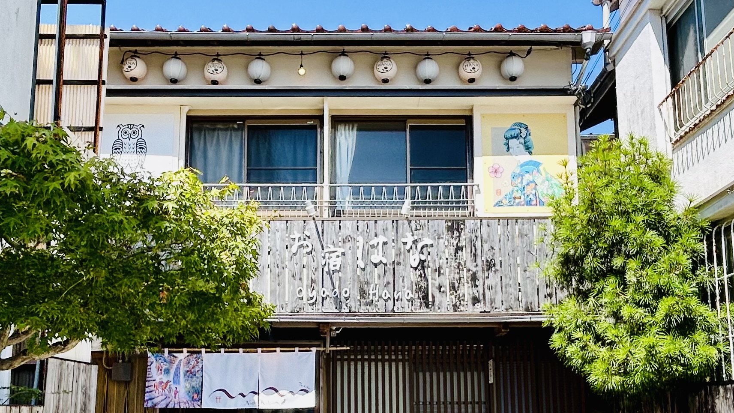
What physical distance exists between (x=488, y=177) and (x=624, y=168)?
135 inches

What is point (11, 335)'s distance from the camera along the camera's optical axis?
15.2 feet

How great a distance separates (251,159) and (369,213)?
95.8 inches

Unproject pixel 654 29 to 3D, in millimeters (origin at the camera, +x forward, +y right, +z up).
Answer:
(10485, 3946, 2415)

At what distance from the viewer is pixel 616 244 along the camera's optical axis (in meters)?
8.78

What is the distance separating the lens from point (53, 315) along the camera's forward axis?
4207mm

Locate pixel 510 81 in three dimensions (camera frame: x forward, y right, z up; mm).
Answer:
(12526, 2375, 2044)

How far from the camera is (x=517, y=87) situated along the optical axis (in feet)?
40.9

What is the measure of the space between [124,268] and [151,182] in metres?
0.57

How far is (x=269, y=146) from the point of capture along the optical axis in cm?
1290

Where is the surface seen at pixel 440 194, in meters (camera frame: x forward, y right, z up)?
(12.43, 1.21, 0.19)

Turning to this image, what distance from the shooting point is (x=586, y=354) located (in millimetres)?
8602

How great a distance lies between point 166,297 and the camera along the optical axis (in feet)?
16.0

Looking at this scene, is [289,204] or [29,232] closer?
[29,232]

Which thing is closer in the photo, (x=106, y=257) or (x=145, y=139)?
(x=106, y=257)

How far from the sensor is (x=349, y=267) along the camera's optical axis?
409 inches

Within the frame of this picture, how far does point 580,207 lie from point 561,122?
12.5 ft

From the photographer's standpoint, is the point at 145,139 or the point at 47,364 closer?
the point at 47,364

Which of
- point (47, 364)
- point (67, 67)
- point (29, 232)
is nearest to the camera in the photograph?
point (29, 232)

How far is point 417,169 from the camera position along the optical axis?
12.7 metres

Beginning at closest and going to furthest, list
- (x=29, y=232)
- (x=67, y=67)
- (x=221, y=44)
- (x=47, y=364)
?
(x=29, y=232), (x=47, y=364), (x=67, y=67), (x=221, y=44)

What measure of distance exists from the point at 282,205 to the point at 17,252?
8.14m

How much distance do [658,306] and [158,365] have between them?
673cm
